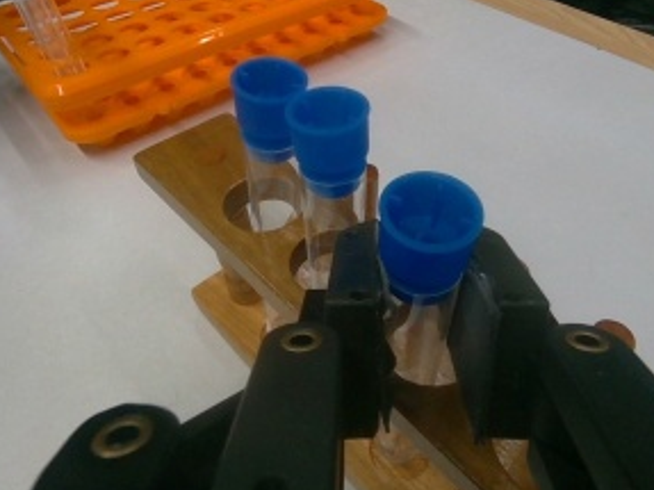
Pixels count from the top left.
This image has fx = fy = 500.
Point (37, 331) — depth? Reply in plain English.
The camera is 8.6 inches from point (37, 331).
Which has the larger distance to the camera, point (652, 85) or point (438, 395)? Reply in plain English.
That would be point (652, 85).
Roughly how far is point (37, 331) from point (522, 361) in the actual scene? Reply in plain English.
I get 8.3 inches.
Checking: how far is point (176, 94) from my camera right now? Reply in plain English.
Close to 11.8 inches.
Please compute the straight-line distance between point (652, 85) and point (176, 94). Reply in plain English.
12.3 inches or so.
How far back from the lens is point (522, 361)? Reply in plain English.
2.8 inches.
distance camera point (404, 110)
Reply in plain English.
It's 12.3 inches away.
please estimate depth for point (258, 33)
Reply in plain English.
12.0 inches from the camera.
